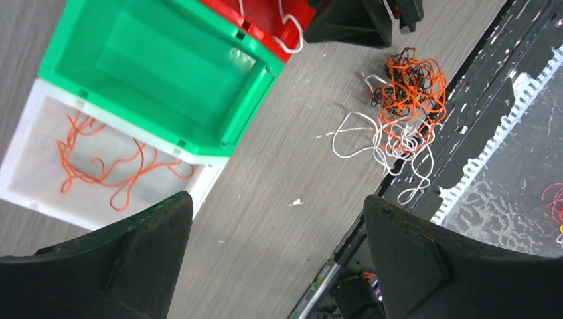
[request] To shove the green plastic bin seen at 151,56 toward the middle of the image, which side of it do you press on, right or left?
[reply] left
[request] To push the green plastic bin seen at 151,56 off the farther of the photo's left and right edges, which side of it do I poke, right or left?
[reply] left
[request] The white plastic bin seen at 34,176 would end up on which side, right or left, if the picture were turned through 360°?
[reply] left
